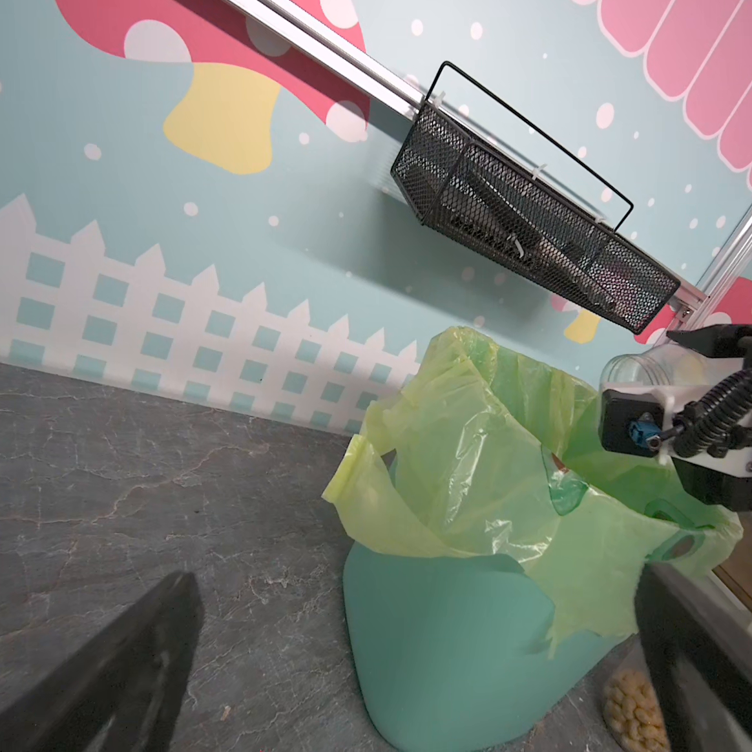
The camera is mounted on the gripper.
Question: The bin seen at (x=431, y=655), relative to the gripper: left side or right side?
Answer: right

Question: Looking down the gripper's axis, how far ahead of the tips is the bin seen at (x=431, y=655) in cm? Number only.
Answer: 11.4

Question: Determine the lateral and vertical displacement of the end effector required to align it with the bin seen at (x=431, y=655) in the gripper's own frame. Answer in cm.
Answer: 1.2 to the right, 21.8 down

